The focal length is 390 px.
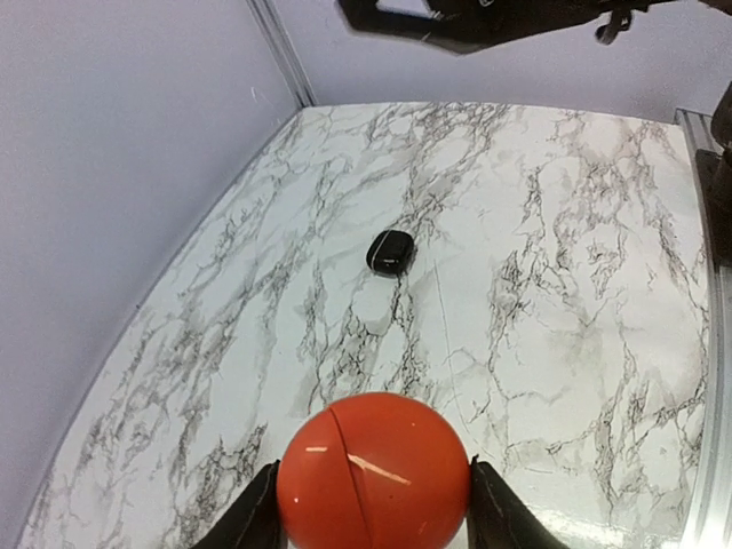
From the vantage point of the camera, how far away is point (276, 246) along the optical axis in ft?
1.643

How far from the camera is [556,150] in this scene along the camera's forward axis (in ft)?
1.483

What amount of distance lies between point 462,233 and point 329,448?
1.205ft

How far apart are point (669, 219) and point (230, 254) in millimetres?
564

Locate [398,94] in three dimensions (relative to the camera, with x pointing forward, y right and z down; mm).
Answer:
(688, 49, -364)

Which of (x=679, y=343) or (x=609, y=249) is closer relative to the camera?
(x=679, y=343)

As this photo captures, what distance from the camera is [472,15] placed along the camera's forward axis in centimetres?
14.3

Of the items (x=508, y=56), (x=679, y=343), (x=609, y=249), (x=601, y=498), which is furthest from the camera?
(x=508, y=56)

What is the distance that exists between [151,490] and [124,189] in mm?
426

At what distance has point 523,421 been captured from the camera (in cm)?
28.4

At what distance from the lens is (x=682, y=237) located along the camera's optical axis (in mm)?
323

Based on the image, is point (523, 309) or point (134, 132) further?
point (134, 132)

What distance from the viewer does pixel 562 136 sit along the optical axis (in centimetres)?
46.5

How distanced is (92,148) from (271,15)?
431 millimetres

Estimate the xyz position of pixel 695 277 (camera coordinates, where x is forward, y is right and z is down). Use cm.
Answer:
(29.5, 32.4, -0.5)

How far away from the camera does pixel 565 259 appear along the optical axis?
1.175ft

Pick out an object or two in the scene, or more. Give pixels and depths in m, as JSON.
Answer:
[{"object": "red case", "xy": [372, 469], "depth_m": 0.077}]

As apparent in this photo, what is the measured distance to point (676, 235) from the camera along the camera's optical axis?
0.327 meters
